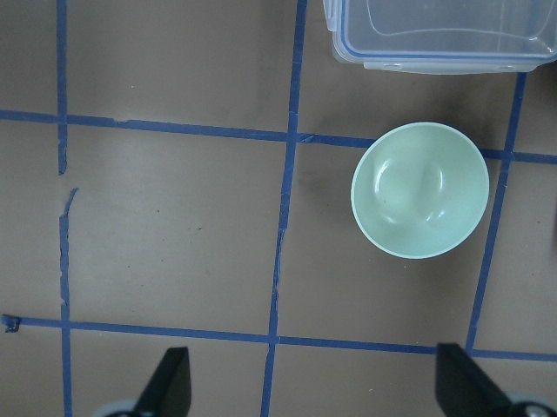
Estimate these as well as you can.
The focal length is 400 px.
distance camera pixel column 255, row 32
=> About 42.1 centimetres
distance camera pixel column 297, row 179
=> About 45.3 centimetres
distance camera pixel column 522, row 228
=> About 46.8 centimetres
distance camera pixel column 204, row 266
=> About 47.2 centimetres
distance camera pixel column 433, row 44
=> About 35.2 centimetres
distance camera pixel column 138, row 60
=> About 42.6 centimetres
